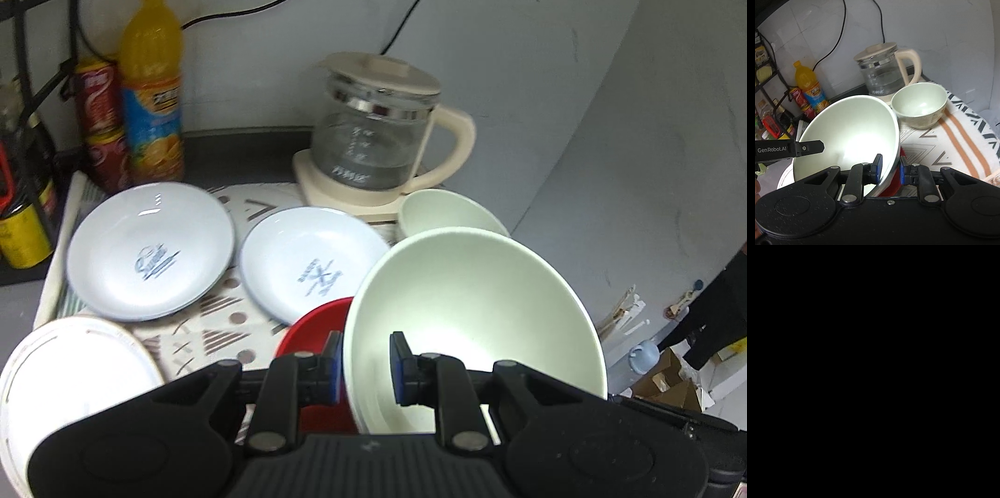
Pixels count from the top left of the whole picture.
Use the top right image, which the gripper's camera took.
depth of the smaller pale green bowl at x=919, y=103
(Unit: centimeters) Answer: 43.3 cm
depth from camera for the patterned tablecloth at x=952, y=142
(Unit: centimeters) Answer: 30.5 cm
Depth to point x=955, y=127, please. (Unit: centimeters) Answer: 33.1 cm
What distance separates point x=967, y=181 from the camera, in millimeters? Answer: 64 mm
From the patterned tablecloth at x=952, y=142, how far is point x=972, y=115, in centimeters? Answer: 11.3 cm
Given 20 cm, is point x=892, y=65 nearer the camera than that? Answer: No
